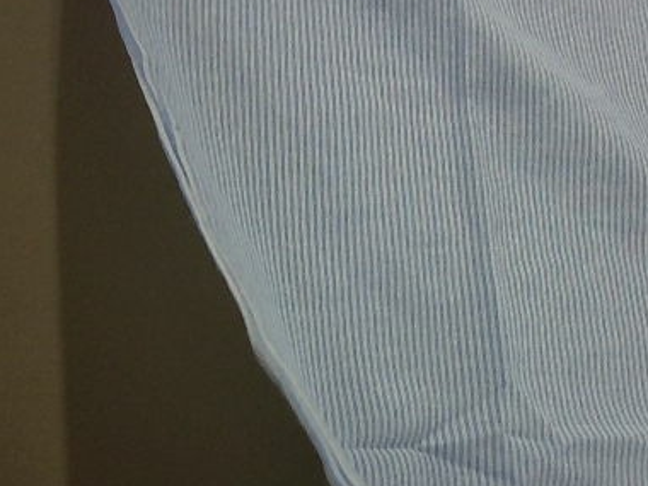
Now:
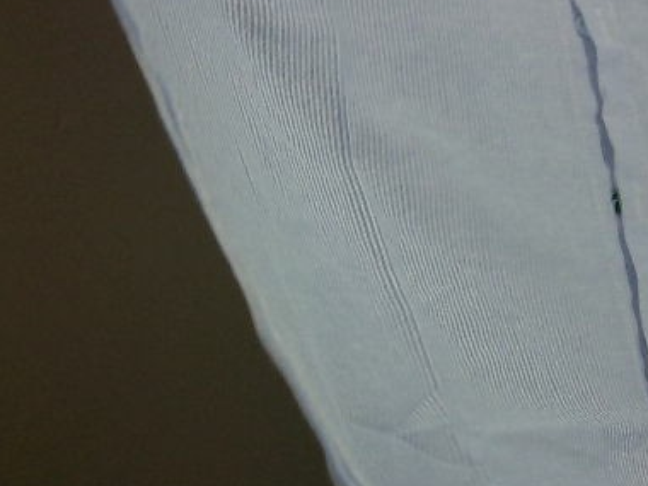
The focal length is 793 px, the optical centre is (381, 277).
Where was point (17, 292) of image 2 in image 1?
[139, 360]
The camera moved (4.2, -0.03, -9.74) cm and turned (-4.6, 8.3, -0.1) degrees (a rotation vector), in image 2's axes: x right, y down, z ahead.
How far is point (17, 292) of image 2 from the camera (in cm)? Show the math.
Same point in image 1: (139, 360)
Lens distortion: small
With the camera's turn undone = (139, 360) rotated by (4.6, -8.3, 0.1) degrees = (8, 298)
Disparity in x = 8 - 17 = -9 px, too small to triangulate
Estimated depth ≈ 31.3 cm
